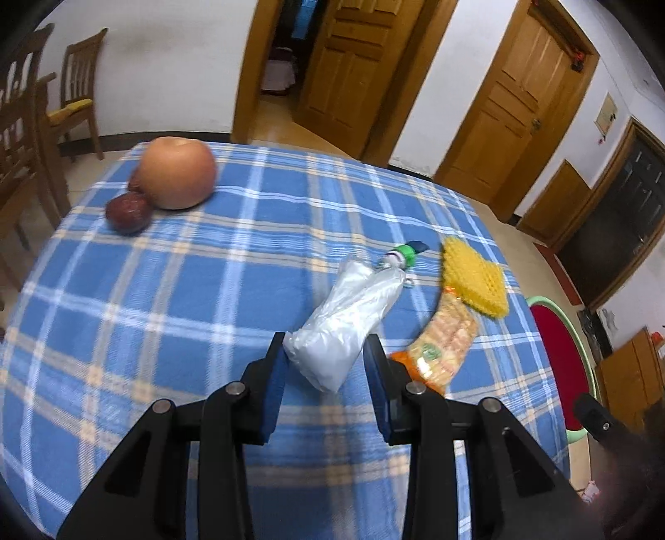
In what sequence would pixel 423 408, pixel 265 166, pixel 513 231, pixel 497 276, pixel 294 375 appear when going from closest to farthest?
pixel 423 408, pixel 294 375, pixel 497 276, pixel 265 166, pixel 513 231

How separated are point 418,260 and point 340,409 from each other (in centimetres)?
16.3

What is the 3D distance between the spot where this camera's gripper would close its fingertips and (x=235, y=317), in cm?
6.6

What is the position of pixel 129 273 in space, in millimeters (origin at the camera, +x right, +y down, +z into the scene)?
(-150, -1, 148)

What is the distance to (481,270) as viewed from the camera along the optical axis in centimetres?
23.6

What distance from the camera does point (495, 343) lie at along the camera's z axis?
0.655 ft

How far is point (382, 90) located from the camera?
129.4 cm

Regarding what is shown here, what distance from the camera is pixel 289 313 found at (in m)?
0.169

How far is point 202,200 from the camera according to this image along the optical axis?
8.14 inches

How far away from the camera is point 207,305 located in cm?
15.5

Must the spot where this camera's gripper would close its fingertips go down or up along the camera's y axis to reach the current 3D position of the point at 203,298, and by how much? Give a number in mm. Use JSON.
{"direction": "up", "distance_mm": 19}

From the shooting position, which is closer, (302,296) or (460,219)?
(302,296)

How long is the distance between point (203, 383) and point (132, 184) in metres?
0.206

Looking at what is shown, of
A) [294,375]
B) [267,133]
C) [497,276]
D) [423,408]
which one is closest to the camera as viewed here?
[423,408]

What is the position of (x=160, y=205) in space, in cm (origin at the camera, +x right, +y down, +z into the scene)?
(-14.8, -6.1, 18.2)

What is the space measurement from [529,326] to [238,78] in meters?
1.522

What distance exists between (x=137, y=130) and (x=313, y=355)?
1.803 metres

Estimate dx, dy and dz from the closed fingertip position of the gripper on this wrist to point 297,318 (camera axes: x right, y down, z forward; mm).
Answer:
(-21, -6, 37)

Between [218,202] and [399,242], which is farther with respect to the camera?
[399,242]

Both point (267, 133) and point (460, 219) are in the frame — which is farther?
point (267, 133)

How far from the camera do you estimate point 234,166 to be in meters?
0.265

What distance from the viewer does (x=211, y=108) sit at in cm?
110.7

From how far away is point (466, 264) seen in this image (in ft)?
0.759

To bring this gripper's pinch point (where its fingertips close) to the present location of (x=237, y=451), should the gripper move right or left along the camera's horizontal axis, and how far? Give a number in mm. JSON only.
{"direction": "left", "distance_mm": 24}

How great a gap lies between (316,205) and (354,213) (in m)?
0.040

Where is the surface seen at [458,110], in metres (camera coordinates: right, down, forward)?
(0.787, -1.007, 1.180)

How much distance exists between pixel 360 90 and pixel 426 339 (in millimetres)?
1803
